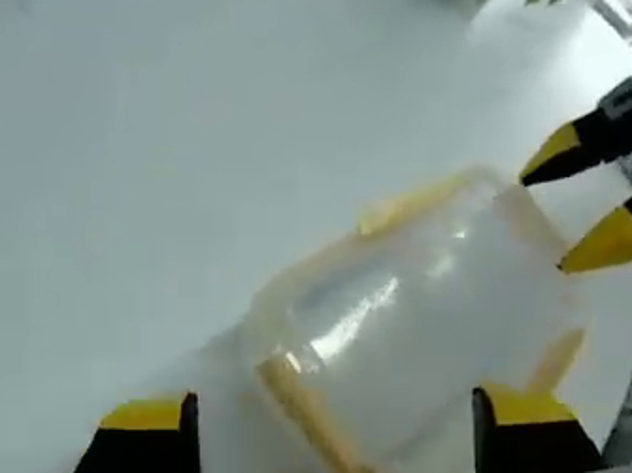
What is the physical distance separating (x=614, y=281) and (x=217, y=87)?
1.354 ft

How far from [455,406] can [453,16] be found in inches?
19.98

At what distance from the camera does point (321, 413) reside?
0.122 meters

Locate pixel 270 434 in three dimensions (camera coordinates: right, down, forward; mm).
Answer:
(-23, 98, 180)

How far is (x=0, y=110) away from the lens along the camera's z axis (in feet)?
0.668

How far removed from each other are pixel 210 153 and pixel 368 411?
18.0cm

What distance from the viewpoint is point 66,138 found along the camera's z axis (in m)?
0.214

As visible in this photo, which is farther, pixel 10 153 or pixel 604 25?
pixel 604 25

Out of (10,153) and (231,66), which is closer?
(10,153)

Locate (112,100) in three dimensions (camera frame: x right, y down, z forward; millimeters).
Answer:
(-141, -90, 238)

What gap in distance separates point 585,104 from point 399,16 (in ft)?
1.188

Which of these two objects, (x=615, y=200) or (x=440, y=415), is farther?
(x=615, y=200)

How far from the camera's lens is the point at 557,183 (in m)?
0.368

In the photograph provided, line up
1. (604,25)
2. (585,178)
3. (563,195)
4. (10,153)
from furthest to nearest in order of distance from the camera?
(604,25) → (585,178) → (563,195) → (10,153)

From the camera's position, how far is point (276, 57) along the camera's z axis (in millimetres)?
309

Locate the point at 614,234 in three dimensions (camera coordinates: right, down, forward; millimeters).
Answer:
(144, 2, 156)

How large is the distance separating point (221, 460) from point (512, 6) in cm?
85.5

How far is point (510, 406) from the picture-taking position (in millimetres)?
89

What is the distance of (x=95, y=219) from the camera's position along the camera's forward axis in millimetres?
200

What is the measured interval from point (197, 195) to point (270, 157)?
0.189 ft

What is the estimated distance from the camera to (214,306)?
0.203 metres

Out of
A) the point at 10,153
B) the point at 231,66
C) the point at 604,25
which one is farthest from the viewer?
the point at 604,25

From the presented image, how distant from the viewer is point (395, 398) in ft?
0.685
